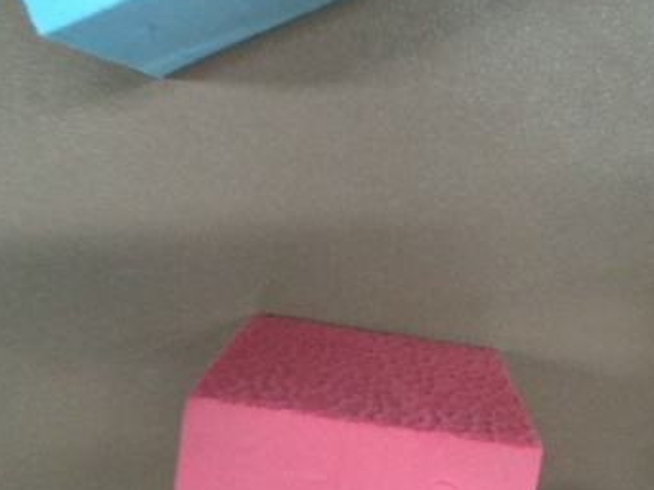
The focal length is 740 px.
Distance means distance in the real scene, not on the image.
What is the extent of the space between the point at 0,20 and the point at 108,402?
0.307 ft

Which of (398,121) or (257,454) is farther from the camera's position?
(398,121)

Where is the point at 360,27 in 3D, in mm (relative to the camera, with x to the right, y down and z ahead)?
(8, -49, 170)

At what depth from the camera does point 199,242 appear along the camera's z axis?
7.07 inches

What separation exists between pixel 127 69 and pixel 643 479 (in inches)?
6.23

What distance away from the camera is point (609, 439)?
0.573ft

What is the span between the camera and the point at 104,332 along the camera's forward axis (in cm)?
18.5

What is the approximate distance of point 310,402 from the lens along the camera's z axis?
4.87 inches

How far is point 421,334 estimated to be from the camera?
0.18m

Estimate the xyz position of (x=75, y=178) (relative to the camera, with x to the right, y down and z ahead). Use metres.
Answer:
(-0.059, -0.015, 0.181)

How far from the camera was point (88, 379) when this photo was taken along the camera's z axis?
187 millimetres

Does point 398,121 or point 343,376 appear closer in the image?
point 343,376

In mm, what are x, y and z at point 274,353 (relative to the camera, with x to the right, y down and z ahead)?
(-10, 22, 149)

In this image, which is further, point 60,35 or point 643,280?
point 643,280

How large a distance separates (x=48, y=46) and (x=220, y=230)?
5.8 cm

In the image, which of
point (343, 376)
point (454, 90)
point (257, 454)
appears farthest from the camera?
point (454, 90)

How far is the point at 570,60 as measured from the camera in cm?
16.6

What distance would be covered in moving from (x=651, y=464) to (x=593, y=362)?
30 millimetres

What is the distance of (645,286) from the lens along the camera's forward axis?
0.17 m

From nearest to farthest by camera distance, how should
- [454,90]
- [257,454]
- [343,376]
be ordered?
[257,454]
[343,376]
[454,90]

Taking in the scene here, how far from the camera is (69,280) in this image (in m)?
0.18

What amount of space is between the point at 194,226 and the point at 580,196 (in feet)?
0.30

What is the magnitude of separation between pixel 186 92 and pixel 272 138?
2.2 centimetres
